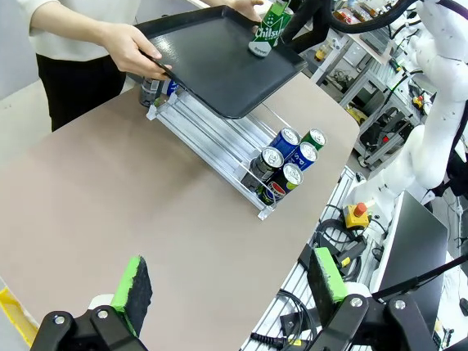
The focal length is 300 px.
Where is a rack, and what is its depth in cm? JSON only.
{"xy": [227, 143], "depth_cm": 75.1}
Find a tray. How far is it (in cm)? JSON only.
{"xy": [203, 42], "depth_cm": 63.9}
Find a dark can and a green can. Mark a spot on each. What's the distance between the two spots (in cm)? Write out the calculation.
Dark can: at (268, 162), depth ≈ 60.2 cm
Green can: at (274, 23), depth ≈ 57.1 cm
Gap across the image ≈ 30.2 cm
Depth gap = 60.2 - 57.1 = 3.1 cm
Straight-line distance = √(gap across the image² + depth gap²) = √(30.2² + 3.1²) = 30.4 cm
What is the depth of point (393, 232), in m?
0.936
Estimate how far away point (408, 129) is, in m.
2.074
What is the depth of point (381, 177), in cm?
92.4
